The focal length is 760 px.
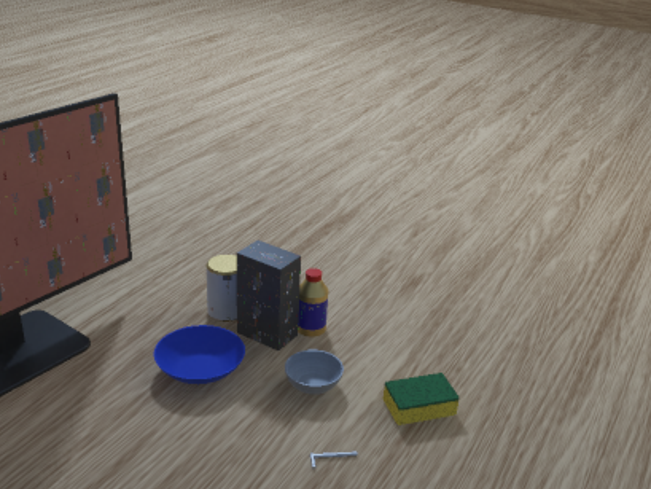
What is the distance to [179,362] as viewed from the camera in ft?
4.366

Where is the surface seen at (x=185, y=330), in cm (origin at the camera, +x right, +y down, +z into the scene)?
(-25.1, 15.4, 136.2)

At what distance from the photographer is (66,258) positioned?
1351 mm

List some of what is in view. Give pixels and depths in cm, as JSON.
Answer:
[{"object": "bottle", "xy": [312, 305], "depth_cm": 139.2}, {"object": "can", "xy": [222, 287], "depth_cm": 141.5}, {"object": "box", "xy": [268, 293], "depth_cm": 133.8}]

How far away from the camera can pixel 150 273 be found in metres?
1.597

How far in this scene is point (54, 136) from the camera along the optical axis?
49.25 inches

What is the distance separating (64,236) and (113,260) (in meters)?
0.131

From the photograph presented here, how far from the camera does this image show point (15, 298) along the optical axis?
1291 mm

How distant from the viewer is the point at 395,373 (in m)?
1.341

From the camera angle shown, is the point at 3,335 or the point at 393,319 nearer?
the point at 3,335

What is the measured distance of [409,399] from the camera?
1223mm

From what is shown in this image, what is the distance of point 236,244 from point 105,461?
2.279ft

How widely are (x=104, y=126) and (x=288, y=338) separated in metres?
0.496

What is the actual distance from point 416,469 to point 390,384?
0.159m

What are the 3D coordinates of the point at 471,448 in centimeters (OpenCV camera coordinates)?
(23.1, 32.1, 118.4)

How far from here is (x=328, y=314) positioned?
1.495 metres
